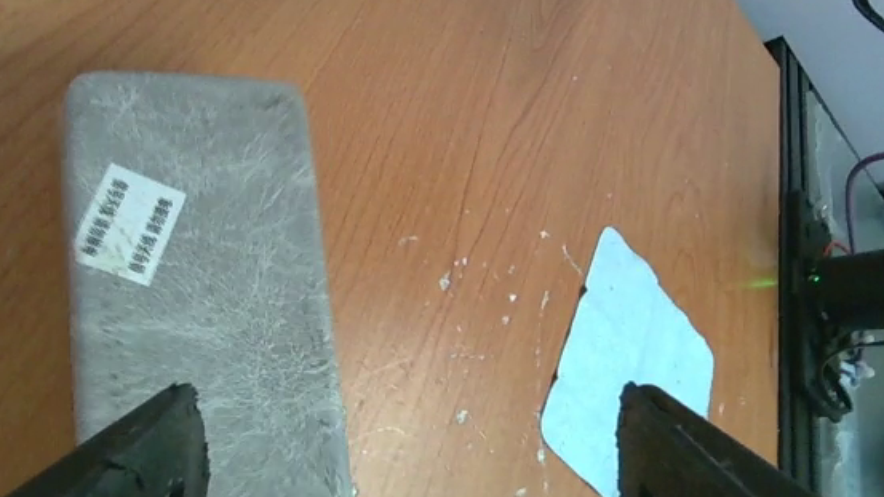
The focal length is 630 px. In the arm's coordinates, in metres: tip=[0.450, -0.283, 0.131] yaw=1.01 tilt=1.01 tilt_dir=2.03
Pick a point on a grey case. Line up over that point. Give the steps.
Grey case: pixel (230, 318)
Spot straight below the gripper: (150, 431)
Gap right in the picture ~ 0.006 m
Gap up in the picture ~ 0.028 m
Picture right, in the arm's axes = (cos(yaw), sin(yaw)) = (cos(1.01), sin(1.01)) = (0.532, 0.847)
Picture up, in the arm's axes = (-sin(yaw), cos(yaw)) = (-0.847, 0.532)
Move = gap right * picture right + gap up * picture up = 0.006 * (0.532, 0.847) + 0.028 * (-0.847, 0.532) = (-0.021, 0.020) m
Goal = tip + move = (0.450, -0.283) + (-0.021, 0.020) = (0.429, -0.263) m
Length of the move = sqrt((-0.021)**2 + 0.020**2) = 0.029 m
Lined up before the move (within 0.02 m)? 0.029 >= 0.02, so no
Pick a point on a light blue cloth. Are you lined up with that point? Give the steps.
Light blue cloth: pixel (632, 334)
Spot straight below the gripper: (150, 431)
Gap right in the picture ~ 0.260 m
Gap up in the picture ~ 0.052 m
Picture right, in the arm's axes = (cos(yaw), sin(yaw)) = (cos(1.01), sin(1.01)) = (0.532, 0.847)
Picture up, in the arm's axes = (-sin(yaw), cos(yaw)) = (-0.847, 0.532)
Move = gap right * picture right + gap up * picture up = 0.260 * (0.532, 0.847) + 0.052 * (-0.847, 0.532) = (0.094, 0.248) m
Goal = tip + move = (0.450, -0.283) + (0.094, 0.248) = (0.544, -0.035) m
Length of the move = sqrt(0.094**2 + 0.248**2) = 0.265 m
Lined up (within 0.02 m)? 0.265 >= 0.02, so no
